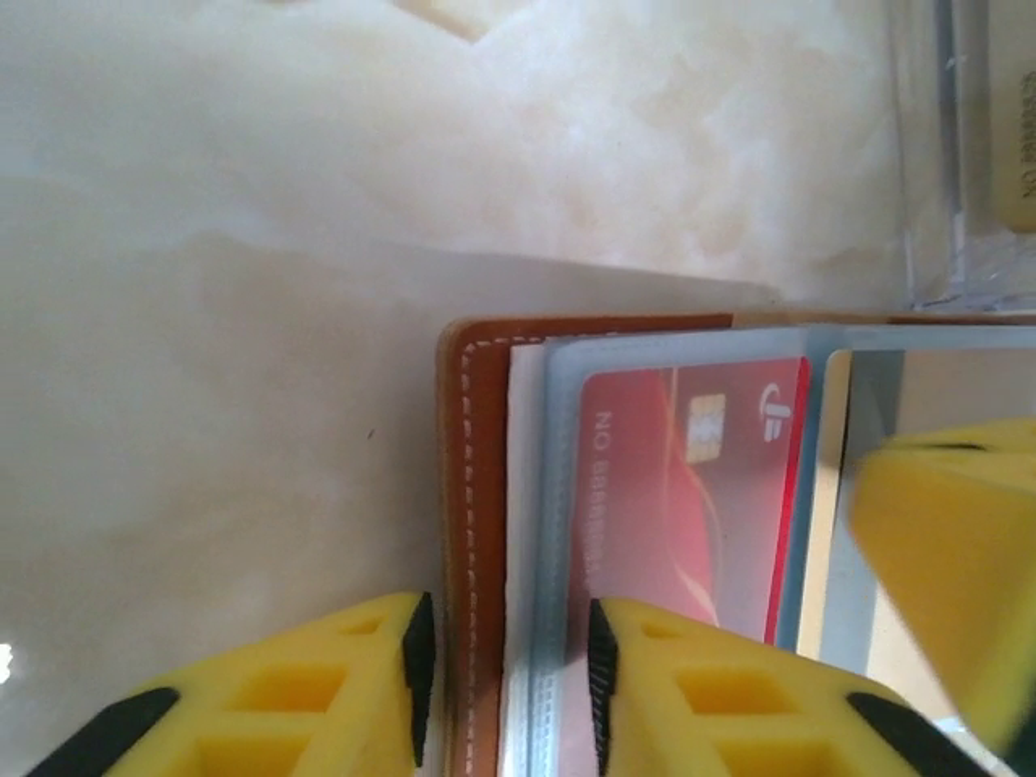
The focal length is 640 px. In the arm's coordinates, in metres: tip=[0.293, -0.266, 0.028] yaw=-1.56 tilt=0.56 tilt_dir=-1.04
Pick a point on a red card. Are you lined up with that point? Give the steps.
Red card: at (680, 486)
Where the gripper would land: (512, 626)
Error right in the image ≈ 0.029 m
Error up in the image ≈ 0.018 m
Image right, in the arm's axes = (cos(yaw), sin(yaw)) = (cos(-1.56), sin(-1.56)) = (0.011, -1.000)
Image up, in the arm's axes = (-sin(yaw), cos(yaw)) = (1.000, 0.011)
Move = error right * image right + error up * image up = 0.029 * (0.011, -1.000) + 0.018 * (1.000, 0.011) = (0.018, -0.029) m
Goal = tip + move = (0.293, -0.266) + (0.018, -0.029) = (0.311, -0.295) m
Length of the move = sqrt(0.018^2 + (-0.029)^2) = 0.034 m
Lined up (within 0.02 m)? 0.034 >= 0.02, so no
